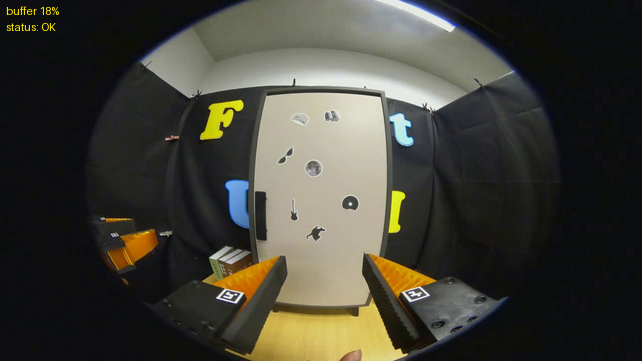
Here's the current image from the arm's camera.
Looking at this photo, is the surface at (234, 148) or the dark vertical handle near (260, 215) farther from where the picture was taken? The more distant is the surface at (234, 148).
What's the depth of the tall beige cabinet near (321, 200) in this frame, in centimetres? The tall beige cabinet near (321, 200) sits about 37.5 centimetres away.
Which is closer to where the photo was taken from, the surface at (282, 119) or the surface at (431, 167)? The surface at (282, 119) is the nearer one.
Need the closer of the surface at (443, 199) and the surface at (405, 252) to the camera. Pretty sure it's the surface at (443, 199).
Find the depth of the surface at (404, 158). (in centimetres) Close to 98.9 centimetres.
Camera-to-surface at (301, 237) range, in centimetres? Close to 37.6 centimetres.
